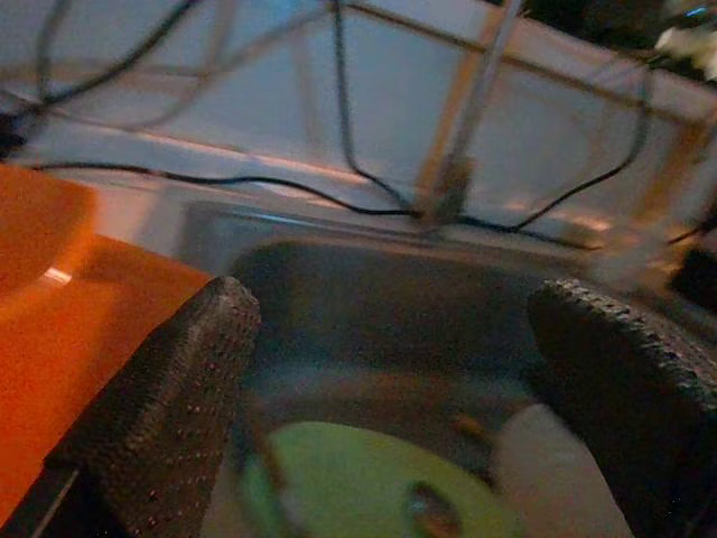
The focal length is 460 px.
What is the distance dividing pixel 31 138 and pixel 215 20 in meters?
0.190

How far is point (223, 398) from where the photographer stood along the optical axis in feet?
0.266

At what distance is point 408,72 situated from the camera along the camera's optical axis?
0.464 metres

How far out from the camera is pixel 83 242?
0.677 ft

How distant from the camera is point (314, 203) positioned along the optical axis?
496 mm

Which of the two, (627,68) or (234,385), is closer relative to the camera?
(234,385)

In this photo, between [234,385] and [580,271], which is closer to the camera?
[234,385]

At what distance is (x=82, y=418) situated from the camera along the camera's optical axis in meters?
0.062

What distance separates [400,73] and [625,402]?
1.472ft

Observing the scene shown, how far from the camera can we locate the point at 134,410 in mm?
62

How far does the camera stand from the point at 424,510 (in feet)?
1.280

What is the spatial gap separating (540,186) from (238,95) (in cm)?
39.6

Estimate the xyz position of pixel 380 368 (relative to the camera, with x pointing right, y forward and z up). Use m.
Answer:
(0.016, 0.506, -0.109)

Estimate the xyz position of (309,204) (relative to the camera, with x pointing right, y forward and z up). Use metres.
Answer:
(-0.061, 0.489, 0.070)

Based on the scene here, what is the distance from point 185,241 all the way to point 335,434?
0.226 m

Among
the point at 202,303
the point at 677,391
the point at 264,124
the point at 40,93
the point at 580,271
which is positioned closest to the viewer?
the point at 677,391

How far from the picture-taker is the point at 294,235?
16.42 inches

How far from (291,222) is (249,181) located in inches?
3.21

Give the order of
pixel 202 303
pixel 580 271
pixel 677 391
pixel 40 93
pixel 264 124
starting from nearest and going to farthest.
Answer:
pixel 677 391 → pixel 202 303 → pixel 40 93 → pixel 264 124 → pixel 580 271

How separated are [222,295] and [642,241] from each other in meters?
0.566

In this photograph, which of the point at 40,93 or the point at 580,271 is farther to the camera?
the point at 580,271

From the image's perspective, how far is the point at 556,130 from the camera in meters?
0.565

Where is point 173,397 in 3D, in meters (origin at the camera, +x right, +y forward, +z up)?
(-0.028, 0.066, -0.018)
